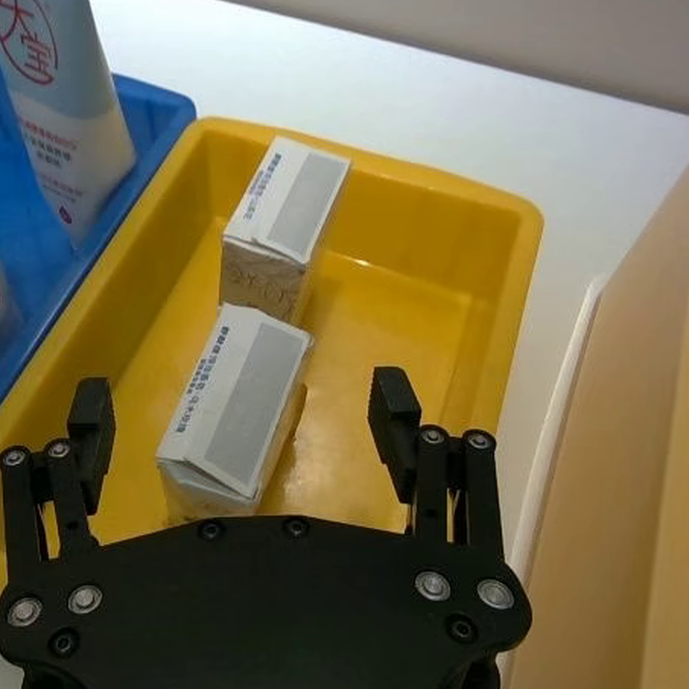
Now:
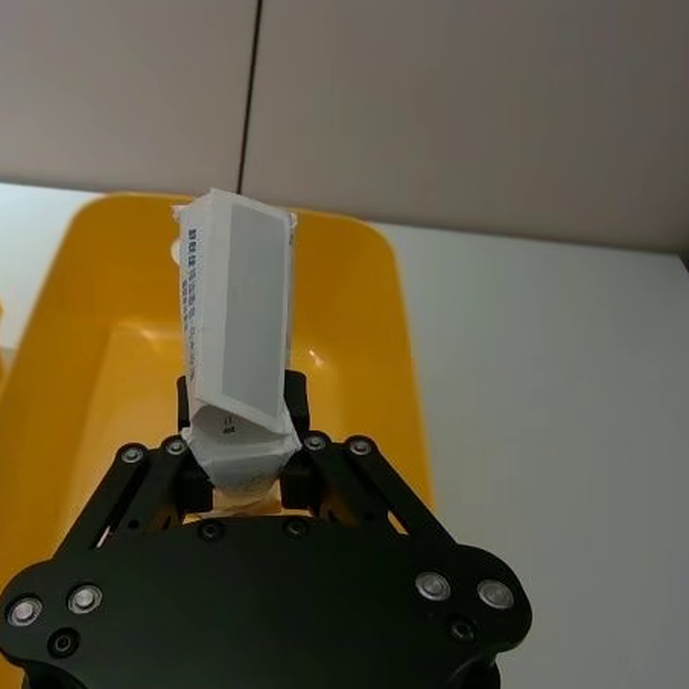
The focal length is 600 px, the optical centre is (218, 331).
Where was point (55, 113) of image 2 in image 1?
out of view
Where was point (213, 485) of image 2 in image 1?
moved
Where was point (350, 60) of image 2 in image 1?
out of view
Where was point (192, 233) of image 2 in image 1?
moved
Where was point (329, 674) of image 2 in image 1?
on the gripper
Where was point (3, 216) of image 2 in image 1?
[458, 97]
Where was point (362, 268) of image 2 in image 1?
out of view
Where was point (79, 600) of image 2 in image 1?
on the gripper
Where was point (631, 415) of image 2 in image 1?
out of view
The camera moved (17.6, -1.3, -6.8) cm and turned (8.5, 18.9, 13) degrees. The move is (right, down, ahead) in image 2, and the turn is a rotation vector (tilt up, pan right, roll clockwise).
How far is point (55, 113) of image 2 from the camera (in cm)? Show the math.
Same point in image 1: out of view, so can't triangulate
Estimated depth ~ 48.9 cm
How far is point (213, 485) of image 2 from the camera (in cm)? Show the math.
Same point in image 1: it moved, so can't triangulate
Estimated depth ~ 15.8 cm
